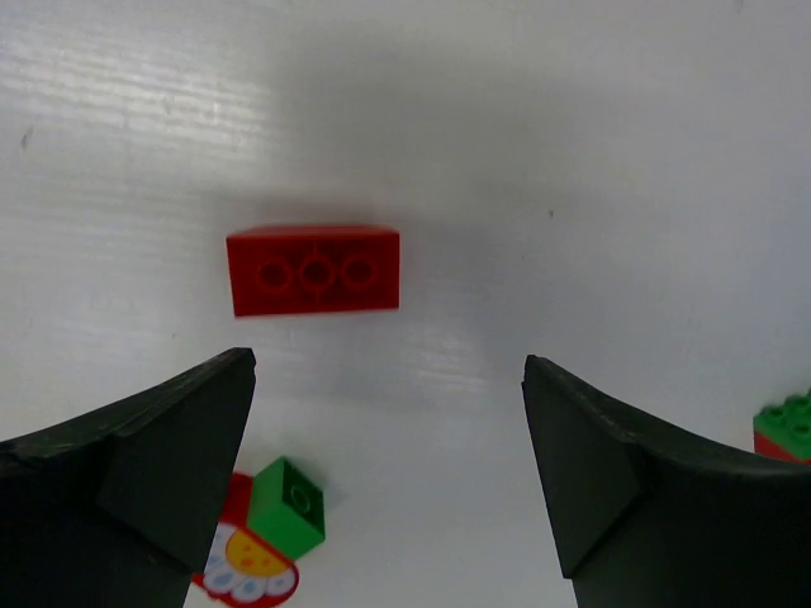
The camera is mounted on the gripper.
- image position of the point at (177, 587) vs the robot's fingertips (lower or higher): lower
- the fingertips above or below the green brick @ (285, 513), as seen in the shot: above
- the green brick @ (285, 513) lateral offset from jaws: left 4.6 cm
